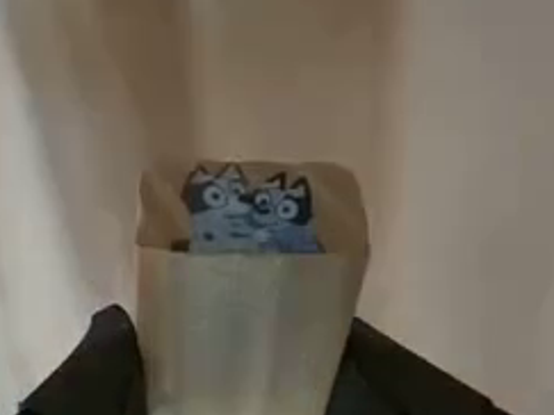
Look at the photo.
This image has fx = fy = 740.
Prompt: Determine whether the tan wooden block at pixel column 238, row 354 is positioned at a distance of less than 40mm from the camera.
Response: nope

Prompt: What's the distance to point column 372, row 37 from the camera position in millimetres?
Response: 155mm

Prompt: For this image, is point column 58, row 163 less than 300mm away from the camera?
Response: yep

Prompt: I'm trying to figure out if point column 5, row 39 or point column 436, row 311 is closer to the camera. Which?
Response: point column 5, row 39

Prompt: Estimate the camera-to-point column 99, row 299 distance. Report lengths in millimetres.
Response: 169mm

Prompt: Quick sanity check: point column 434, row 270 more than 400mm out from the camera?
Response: nope

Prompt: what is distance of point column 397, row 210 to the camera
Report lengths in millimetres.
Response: 177mm

